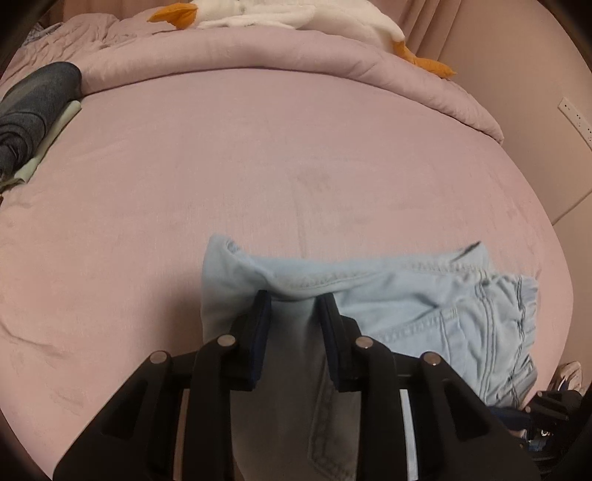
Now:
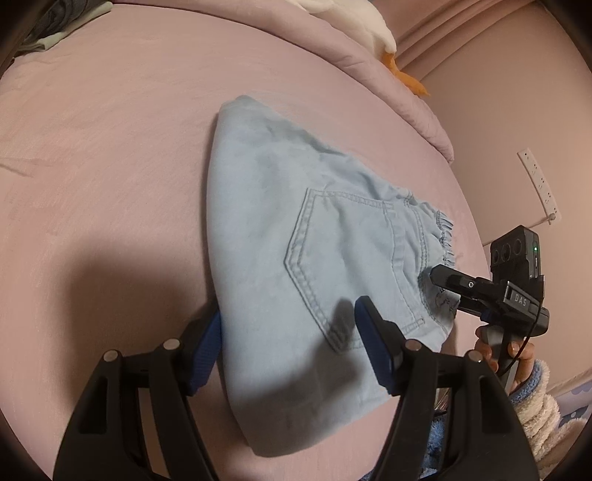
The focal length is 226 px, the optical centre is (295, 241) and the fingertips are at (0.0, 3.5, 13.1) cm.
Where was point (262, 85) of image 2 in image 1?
[258, 159]
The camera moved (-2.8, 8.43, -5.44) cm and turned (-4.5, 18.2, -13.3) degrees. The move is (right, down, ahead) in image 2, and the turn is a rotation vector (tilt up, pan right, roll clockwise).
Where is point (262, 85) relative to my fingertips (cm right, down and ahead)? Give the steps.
Same point in image 1: (258, 159)
Lens distortion: too large to triangulate
Depth by eye ≈ 20.9 cm
Right of the camera ≈ -3.8 cm
Down from the camera ≈ -17.7 cm
From the fingertips = (right, down, depth) - fingertips = (-3.8, -17.7, 20.9) - (0.0, 3.5, 13.1) = (-3.8, -21.2, 7.8) cm
Between the fingers? no
